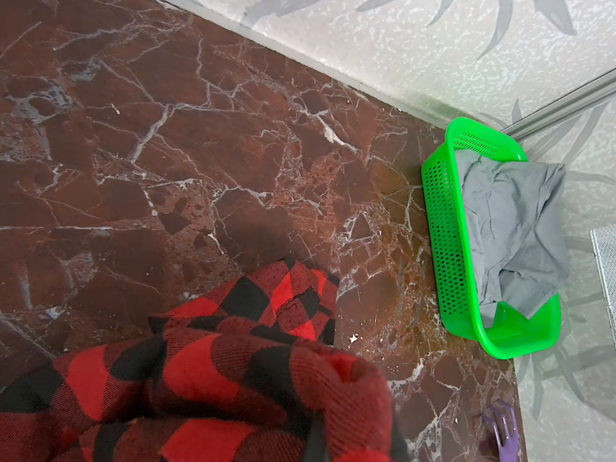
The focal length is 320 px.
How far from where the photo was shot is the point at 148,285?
34.9 cm

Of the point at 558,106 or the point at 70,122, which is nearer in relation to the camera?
the point at 70,122

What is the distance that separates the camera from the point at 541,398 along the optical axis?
1.994 feet

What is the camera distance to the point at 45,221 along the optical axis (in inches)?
12.80

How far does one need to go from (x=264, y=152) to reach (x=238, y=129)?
0.042 m

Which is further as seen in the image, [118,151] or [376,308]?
[376,308]

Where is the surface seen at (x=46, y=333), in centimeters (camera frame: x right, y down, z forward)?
(-22.6, 8.5, 30.4)

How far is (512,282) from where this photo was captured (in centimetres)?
60.2

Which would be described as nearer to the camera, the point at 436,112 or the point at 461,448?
the point at 461,448

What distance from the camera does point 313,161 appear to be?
48.9 cm

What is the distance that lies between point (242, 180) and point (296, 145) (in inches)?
4.03

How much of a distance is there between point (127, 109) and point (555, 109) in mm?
768

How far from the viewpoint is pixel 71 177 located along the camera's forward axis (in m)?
0.343

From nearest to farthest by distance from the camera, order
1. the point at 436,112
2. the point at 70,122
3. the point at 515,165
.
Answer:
the point at 70,122
the point at 515,165
the point at 436,112

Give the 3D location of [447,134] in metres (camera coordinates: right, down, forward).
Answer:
(0.228, -0.145, 0.510)

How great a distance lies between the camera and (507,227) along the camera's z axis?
23.90 inches

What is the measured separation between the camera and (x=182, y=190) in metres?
0.389

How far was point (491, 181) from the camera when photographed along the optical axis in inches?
23.86

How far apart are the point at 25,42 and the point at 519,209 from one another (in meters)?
0.744

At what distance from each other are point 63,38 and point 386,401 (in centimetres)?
45.8

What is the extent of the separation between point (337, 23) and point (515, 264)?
524mm

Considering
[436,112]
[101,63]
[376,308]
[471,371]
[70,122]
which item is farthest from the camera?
[436,112]

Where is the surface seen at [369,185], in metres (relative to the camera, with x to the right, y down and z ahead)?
(0.104, -0.070, 0.533)
